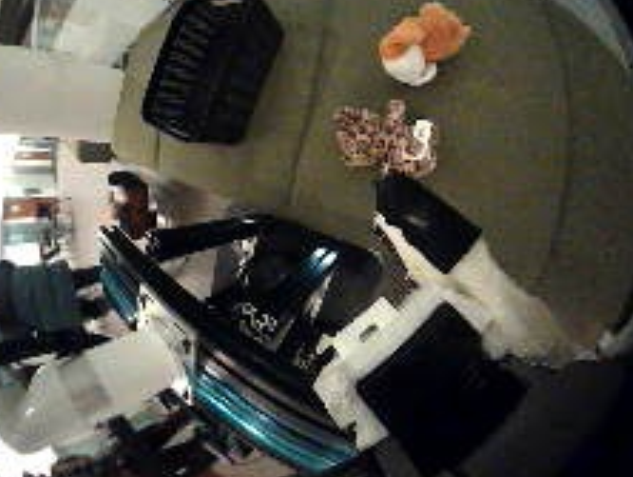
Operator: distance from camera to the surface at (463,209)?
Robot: roughly 34.6 centimeters
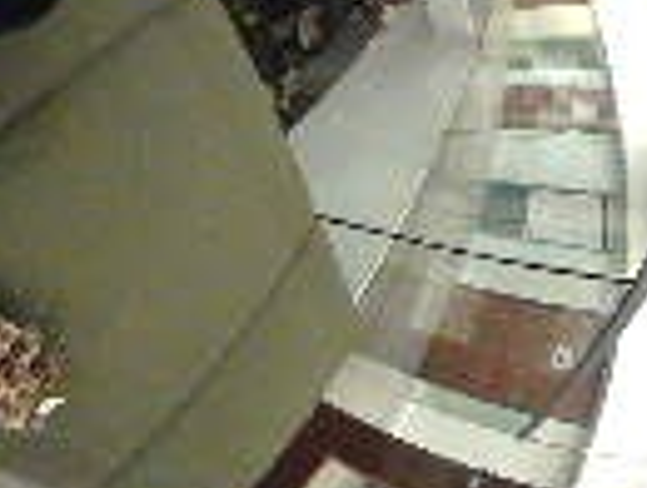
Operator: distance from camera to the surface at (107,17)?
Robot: roughly 33.5 centimeters
